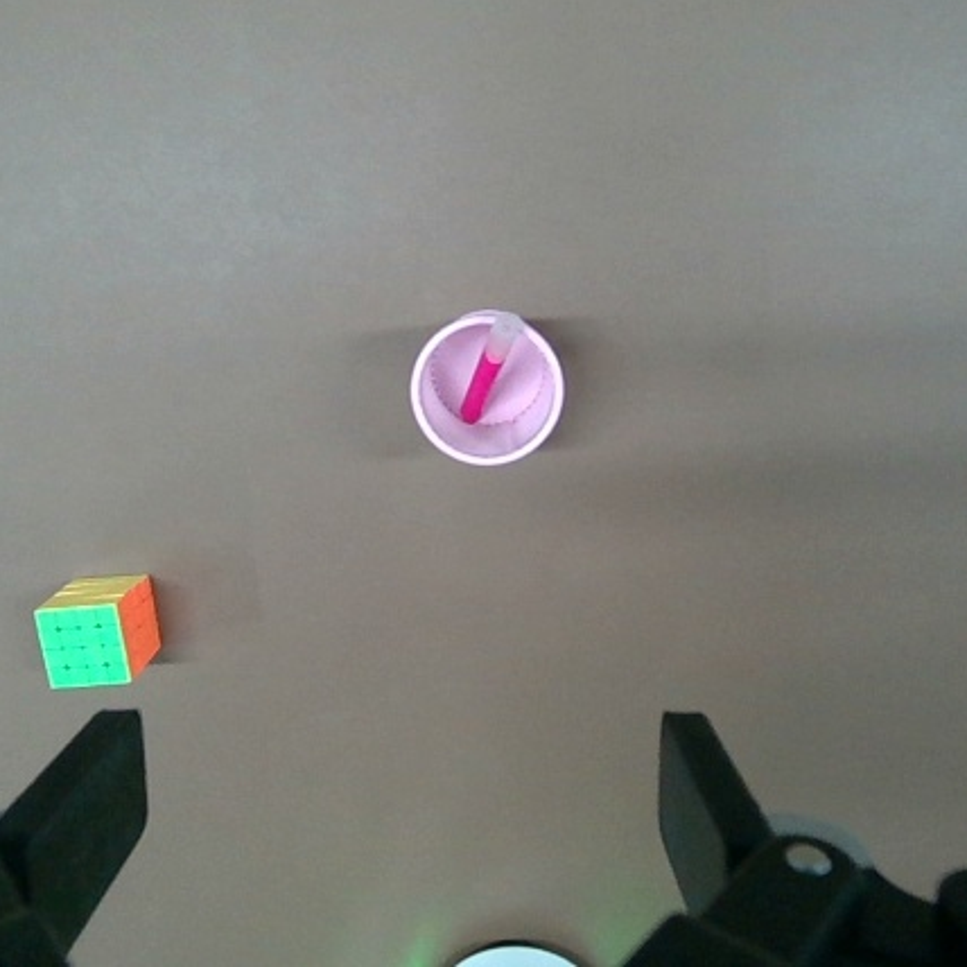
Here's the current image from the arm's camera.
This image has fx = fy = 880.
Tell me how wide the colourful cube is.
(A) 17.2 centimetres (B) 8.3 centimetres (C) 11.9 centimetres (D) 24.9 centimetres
(B) 8.3 centimetres

